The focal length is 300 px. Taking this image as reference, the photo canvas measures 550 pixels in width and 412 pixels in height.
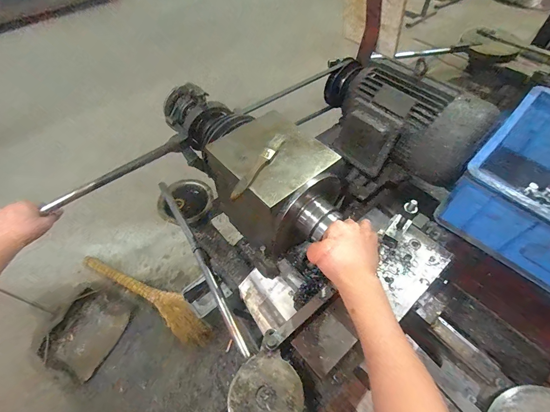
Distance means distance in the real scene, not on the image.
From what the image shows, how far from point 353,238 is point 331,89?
0.512m

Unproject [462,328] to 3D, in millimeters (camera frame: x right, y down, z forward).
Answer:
(391, 255, 624)

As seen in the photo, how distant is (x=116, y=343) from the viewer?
128.5 centimetres

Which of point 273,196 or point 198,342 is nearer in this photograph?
point 273,196

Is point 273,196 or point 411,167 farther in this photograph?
point 411,167

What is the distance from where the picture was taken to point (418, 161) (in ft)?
2.123

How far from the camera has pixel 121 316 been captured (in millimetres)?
1340

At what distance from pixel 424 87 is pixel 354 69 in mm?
185

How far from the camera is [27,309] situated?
1299 millimetres

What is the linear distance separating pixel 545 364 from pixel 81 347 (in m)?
1.510

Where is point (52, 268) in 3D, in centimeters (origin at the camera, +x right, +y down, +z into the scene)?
(-106.0, 29.6, 144.9)

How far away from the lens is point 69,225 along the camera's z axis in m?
1.428

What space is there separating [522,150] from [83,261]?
1778 mm

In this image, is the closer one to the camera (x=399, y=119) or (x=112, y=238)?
(x=399, y=119)

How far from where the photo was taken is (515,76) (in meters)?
1.066

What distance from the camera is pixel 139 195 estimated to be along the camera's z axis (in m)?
1.669

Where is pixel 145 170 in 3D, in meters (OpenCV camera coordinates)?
(-0.693, -0.191, 1.613)

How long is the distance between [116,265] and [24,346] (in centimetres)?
44.5

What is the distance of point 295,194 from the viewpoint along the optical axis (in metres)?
0.449

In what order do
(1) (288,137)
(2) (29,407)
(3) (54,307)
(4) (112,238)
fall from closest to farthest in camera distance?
(1) (288,137), (2) (29,407), (3) (54,307), (4) (112,238)

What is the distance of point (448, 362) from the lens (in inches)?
18.79

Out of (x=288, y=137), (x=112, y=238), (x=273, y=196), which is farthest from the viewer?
(x=112, y=238)

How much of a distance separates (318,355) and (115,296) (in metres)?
1.258
